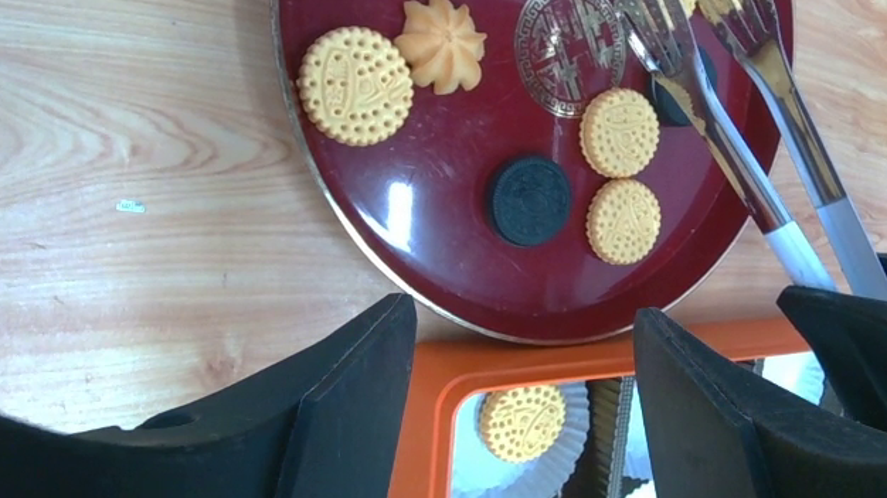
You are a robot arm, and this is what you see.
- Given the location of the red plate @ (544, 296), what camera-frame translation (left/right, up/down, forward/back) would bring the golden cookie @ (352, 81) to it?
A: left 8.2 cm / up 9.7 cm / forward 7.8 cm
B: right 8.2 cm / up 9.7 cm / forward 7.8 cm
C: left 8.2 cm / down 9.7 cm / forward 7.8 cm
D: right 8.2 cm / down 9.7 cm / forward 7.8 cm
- D
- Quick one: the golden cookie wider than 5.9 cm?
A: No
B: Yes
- A
